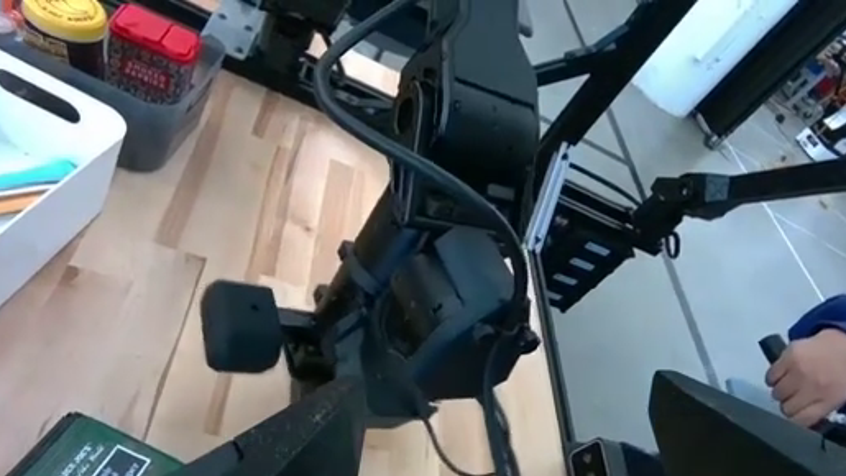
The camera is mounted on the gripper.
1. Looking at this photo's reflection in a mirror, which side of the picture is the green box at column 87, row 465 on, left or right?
right
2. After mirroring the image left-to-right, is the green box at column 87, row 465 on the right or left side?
right
